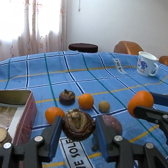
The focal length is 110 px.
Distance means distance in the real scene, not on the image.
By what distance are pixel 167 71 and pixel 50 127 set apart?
580 mm

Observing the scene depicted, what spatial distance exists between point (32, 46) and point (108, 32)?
68.65 inches

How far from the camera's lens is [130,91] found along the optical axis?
12.41 inches

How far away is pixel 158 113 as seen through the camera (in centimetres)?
10.8

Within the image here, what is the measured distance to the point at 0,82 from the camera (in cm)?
30.9

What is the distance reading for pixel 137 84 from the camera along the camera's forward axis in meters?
0.359

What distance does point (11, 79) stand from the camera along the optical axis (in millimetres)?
328

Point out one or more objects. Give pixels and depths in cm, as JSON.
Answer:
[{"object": "brown mangosteen", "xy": [79, 127], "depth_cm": 10.8}, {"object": "desk", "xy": [64, 69], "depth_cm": 40.3}, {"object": "pink tin box", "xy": [25, 111], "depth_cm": 15.6}]

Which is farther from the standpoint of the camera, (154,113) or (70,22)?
(70,22)

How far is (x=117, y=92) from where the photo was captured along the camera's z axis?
305 mm

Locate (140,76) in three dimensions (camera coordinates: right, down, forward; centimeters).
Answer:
(25.5, -3.8, 44.1)

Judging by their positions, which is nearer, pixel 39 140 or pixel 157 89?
pixel 39 140

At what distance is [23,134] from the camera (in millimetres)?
133

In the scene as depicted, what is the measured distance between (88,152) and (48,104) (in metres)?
0.145

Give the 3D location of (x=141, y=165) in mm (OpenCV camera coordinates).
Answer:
(44, 59, 54)

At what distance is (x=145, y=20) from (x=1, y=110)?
2.911 m

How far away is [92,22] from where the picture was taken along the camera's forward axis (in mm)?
2237
